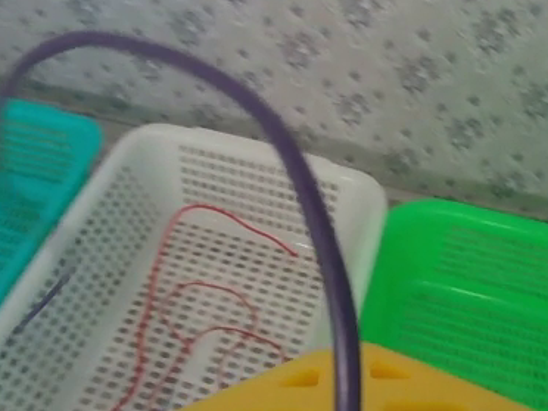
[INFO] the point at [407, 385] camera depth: 0.08 m.
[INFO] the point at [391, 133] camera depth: 0.59 m.
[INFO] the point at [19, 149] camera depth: 0.65 m.
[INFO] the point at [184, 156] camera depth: 0.59 m.
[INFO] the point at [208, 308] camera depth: 0.57 m.
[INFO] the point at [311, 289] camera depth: 0.57 m.
